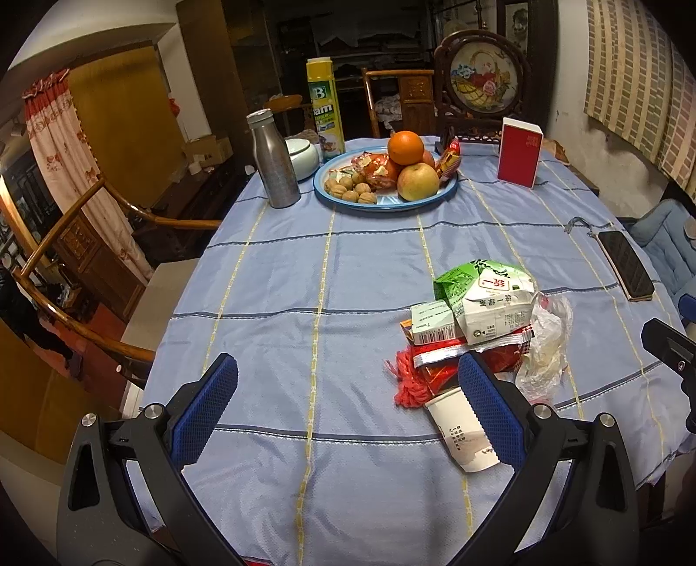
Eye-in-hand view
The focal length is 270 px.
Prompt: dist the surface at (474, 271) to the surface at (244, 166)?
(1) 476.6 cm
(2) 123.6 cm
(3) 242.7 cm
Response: 3

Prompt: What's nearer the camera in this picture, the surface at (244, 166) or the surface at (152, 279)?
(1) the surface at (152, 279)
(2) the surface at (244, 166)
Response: 1

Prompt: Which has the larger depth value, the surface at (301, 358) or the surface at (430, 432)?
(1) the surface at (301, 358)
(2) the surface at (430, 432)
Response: 1

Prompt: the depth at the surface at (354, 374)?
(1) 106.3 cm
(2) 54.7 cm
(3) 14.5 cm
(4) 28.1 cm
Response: 4

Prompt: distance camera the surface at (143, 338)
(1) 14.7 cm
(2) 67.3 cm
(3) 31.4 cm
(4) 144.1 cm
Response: 2

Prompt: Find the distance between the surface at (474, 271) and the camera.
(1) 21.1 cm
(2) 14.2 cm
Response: 1

